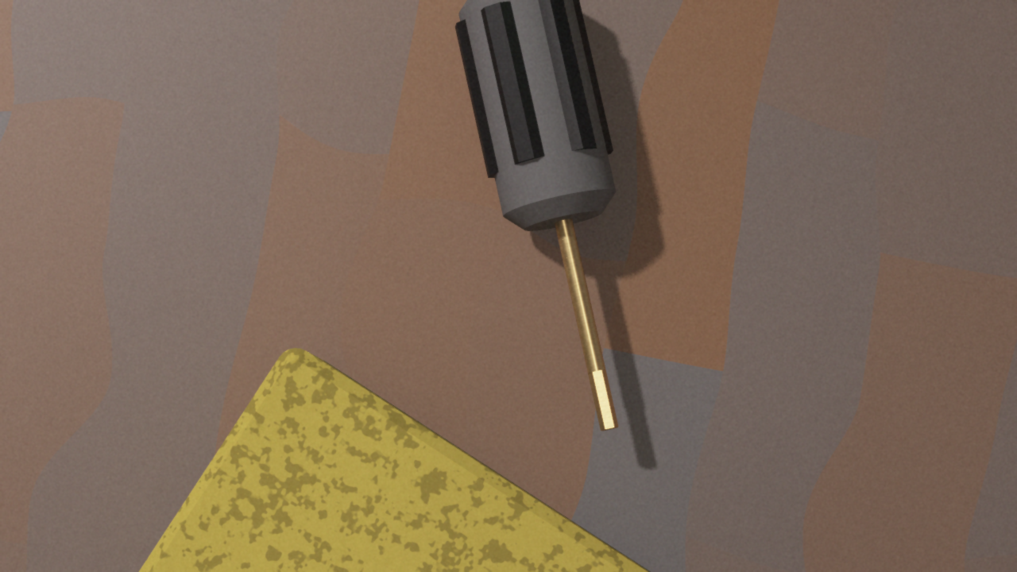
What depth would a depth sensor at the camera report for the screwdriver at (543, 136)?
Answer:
~328 mm
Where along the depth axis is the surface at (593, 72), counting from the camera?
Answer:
~338 mm
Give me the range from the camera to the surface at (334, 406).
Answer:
~313 mm
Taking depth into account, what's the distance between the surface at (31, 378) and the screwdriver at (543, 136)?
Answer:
~100 mm
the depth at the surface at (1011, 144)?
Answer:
~347 mm
